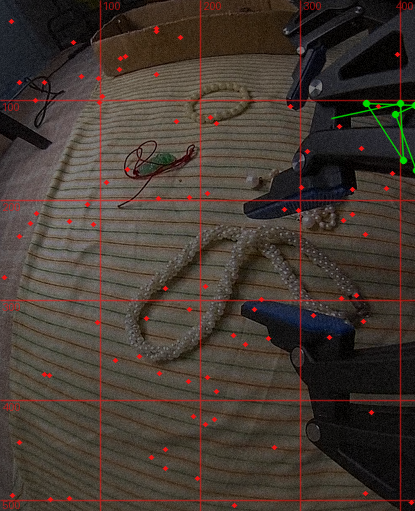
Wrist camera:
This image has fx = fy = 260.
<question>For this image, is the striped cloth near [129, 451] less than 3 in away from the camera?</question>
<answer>No</answer>
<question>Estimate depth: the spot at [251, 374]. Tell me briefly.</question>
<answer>Roughly 5.0 in.</answer>
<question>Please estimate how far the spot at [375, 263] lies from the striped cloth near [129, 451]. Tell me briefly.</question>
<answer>roughly 7.5 in</answer>
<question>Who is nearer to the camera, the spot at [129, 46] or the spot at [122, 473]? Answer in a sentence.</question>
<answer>The spot at [122, 473] is nearer the lens.</answer>
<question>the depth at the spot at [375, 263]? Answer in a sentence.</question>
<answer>The spot at [375, 263] sits about 5.4 in away.</answer>
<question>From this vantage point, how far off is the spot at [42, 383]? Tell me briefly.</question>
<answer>5.4 in or so.</answer>
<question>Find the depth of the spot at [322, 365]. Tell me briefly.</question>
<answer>2.7 in or so.</answer>
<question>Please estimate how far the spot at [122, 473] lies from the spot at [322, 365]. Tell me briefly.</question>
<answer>Estimated: 5.4 in.</answer>
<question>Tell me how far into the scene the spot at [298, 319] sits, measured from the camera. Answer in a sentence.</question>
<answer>The depth is 3.4 in.</answer>
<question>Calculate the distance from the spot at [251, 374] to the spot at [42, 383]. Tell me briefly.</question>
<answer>5.6 in</answer>
